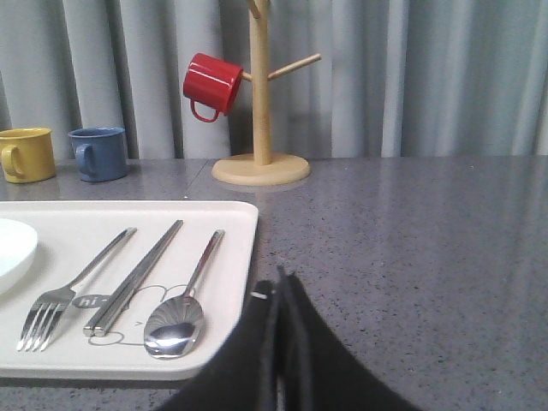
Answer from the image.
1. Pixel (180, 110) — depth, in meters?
0.726m.
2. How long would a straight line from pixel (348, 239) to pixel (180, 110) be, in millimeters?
438mm.
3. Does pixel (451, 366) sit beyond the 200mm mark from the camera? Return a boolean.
True
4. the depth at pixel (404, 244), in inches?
15.5in.
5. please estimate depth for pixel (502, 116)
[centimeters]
69.0cm.
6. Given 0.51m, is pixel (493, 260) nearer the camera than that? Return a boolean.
True
